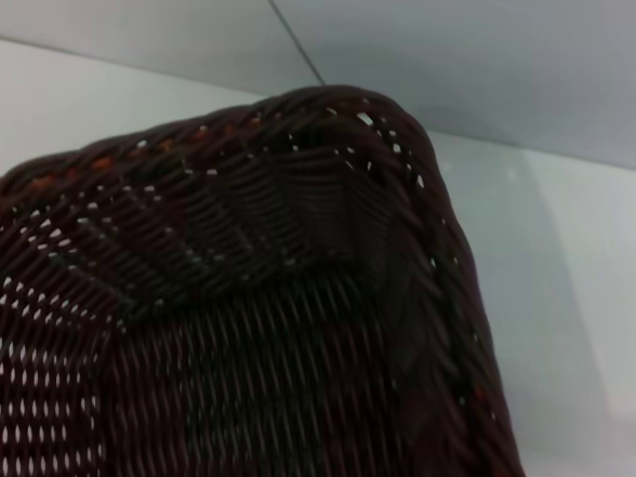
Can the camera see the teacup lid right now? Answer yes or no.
no

Please report how much more distance separates the camera from the basket at 250,301 than from the point at 102,156. In cm, please. Number only. It may not be in the frame, in which case answer missing.
6

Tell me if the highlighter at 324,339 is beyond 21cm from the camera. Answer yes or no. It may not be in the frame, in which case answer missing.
missing

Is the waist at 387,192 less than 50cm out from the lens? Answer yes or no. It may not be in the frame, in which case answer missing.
missing

